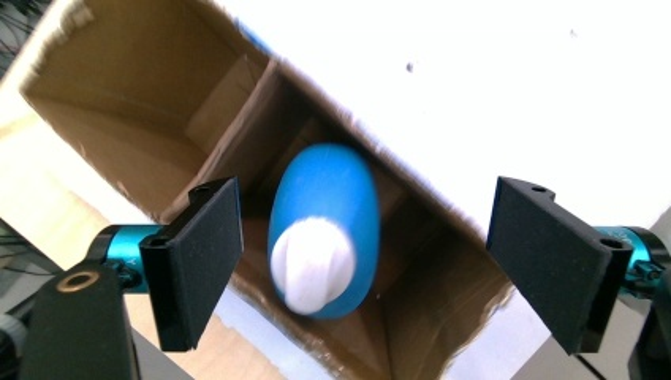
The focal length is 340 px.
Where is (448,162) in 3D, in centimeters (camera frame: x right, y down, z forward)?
(10.4, -2.6, 31.8)

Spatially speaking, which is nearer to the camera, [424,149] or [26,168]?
[424,149]

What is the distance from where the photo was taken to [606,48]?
0.298 metres

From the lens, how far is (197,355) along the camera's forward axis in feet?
1.147

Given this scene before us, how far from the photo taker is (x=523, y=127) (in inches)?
12.16

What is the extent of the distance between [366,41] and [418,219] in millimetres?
172

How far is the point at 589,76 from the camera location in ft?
0.986

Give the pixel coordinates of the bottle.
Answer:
[322,230]

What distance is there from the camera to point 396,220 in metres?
0.319

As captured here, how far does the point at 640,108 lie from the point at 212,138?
0.389 meters

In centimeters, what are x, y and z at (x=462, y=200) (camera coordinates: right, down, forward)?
(11.8, 0.9, 31.8)

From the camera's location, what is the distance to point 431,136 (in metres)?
0.318

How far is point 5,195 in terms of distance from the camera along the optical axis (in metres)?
0.375

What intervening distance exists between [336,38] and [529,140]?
0.200 meters

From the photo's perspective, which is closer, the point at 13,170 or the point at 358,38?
the point at 358,38

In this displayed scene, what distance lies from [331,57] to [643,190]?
0.303 metres

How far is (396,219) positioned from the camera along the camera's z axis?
0.319 meters
